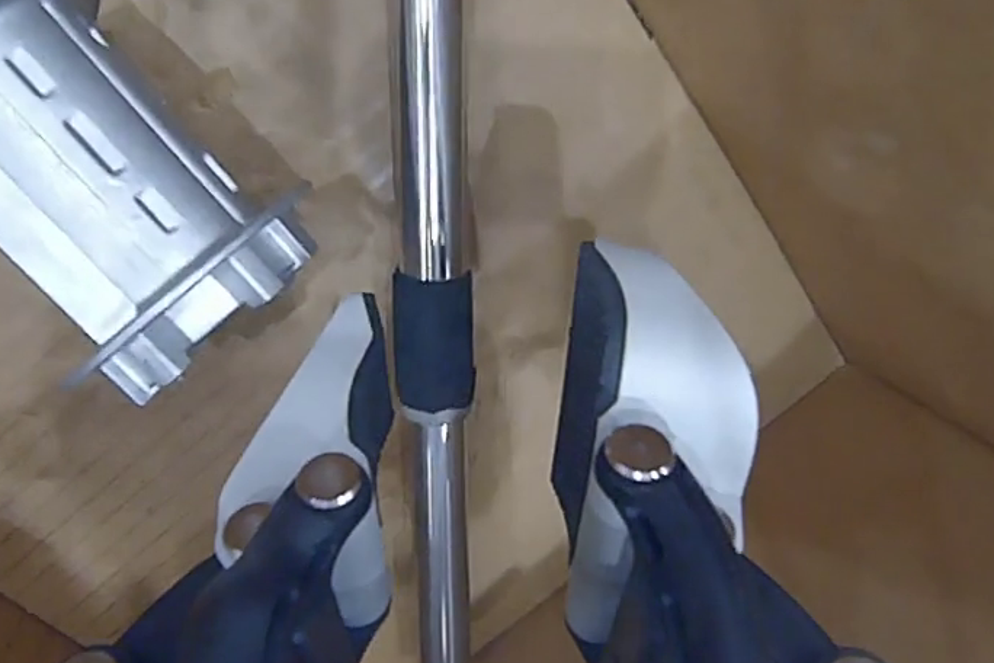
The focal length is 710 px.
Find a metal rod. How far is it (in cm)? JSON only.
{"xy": [432, 10], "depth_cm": 14.4}
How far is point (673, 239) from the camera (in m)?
0.194
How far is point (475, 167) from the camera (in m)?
0.177
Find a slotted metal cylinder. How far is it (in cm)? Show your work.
Position in the image: (66, 173)
Edges: (1, 251), (157, 98)
Size in the image = √((157 - 1)² + (251 - 98)²) = 219 px
Real size ≈ 3.7 cm
Depth = focal length × real size / size in the image = 710 × 3.7 / 219 = 12.0 cm
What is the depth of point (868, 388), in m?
0.207
